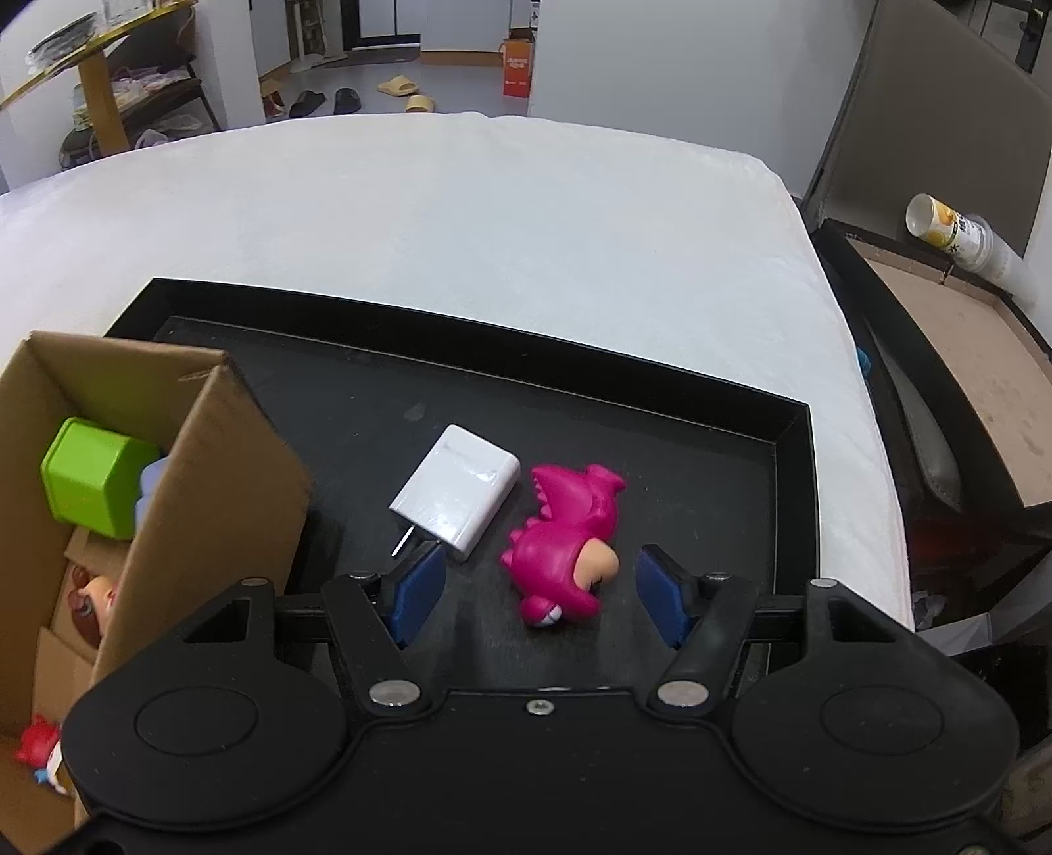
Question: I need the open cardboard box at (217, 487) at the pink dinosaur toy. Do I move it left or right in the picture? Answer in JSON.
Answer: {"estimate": "right"}

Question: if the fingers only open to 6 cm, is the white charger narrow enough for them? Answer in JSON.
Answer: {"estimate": true}

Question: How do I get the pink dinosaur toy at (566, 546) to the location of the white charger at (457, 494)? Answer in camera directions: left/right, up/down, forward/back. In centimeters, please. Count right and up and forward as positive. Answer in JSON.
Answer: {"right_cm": -4.3, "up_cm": 1.7, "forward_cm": 2.0}

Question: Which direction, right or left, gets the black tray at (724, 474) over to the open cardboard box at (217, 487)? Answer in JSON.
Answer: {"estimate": "left"}

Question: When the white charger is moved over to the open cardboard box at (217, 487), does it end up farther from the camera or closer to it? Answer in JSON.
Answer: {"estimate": "closer"}

